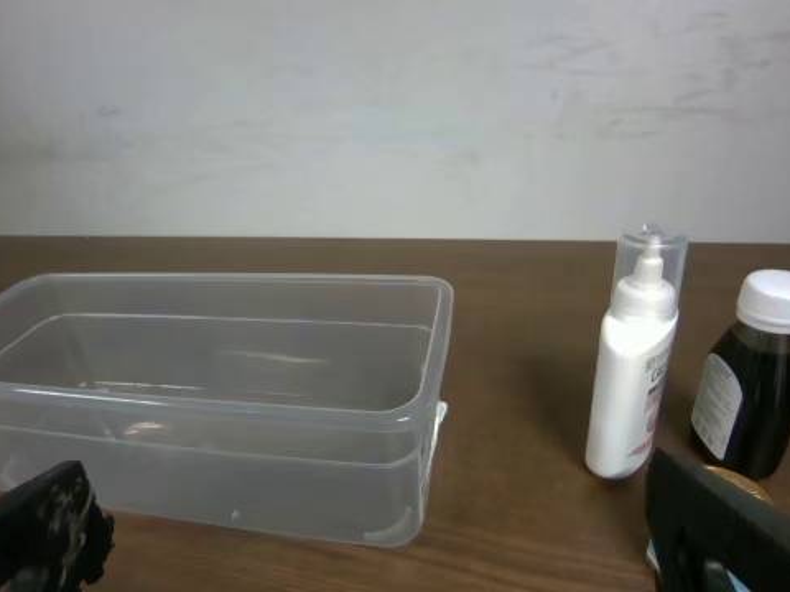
Starting at the middle of the photo, does the path to the white cap at pixel (777, 303) head towards or away from the left border?
Answer:
away from
To set a block down between the white bottle at pixel (639, 323) and the white cap at pixel (777, 303) in the image, which side of the white bottle at pixel (639, 323) should it go on, left or right?
Answer:
right
